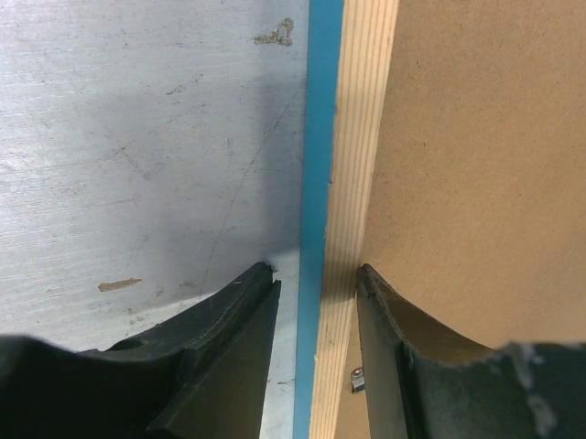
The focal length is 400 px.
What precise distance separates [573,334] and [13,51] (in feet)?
1.107

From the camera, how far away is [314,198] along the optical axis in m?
0.131

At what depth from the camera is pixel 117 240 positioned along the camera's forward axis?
125 mm

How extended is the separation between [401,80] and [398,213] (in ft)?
0.163

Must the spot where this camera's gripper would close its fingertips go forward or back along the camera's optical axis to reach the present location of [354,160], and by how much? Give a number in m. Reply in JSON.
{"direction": "back", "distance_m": 0.030}

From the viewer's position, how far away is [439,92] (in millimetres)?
127

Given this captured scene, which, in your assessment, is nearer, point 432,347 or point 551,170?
point 432,347

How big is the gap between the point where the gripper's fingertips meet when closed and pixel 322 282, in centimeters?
0.8

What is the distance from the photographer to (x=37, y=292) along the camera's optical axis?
125 millimetres

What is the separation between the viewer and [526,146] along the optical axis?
0.152 m

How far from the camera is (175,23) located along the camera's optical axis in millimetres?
98

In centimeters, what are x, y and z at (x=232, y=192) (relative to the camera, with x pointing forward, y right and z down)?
(12.9, -1.9, -0.9)

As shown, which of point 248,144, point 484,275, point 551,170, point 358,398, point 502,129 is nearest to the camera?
point 248,144

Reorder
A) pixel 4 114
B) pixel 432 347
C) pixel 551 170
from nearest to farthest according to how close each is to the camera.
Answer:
pixel 432 347 < pixel 4 114 < pixel 551 170

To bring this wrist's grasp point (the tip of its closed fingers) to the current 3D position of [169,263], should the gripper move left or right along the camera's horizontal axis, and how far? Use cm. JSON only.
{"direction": "left", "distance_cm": 4.8}

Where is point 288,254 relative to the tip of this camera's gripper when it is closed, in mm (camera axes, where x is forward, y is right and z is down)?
(2, -9, -5)

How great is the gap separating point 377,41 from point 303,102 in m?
0.028

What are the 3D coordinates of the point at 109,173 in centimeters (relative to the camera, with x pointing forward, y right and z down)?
(11.3, -5.0, -1.3)

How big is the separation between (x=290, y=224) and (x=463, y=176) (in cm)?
7.0

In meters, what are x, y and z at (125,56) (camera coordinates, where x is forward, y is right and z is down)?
(0.099, -0.040, -0.039)

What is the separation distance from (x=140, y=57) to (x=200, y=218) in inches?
1.97

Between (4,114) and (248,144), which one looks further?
(248,144)

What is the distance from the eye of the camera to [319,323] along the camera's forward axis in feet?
0.511

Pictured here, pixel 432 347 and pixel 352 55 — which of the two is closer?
pixel 432 347

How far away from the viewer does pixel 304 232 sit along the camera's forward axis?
5.62 inches

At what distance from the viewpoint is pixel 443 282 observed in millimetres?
181

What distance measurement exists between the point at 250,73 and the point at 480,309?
172mm
